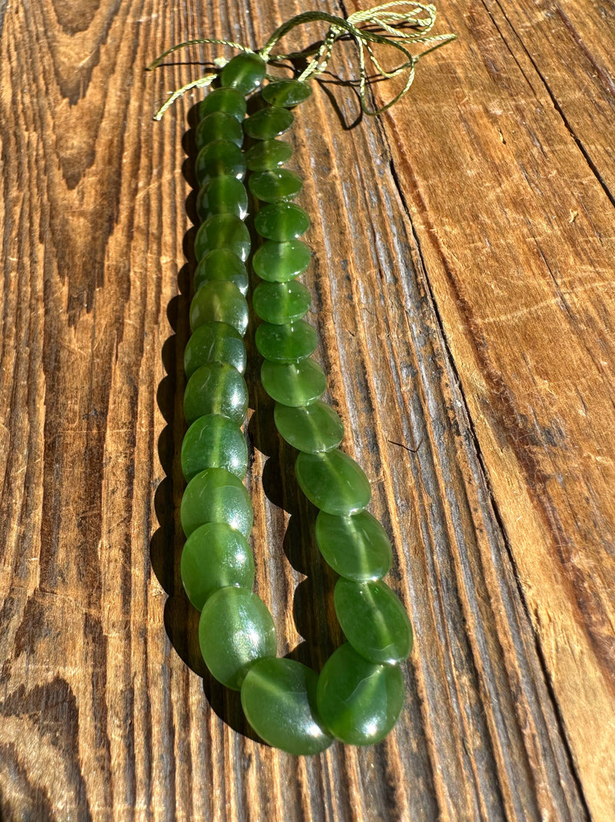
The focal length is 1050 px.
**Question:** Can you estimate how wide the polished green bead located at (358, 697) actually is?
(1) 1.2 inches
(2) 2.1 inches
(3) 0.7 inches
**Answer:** 3

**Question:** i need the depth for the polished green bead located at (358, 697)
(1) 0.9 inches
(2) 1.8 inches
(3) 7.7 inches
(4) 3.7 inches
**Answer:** 3

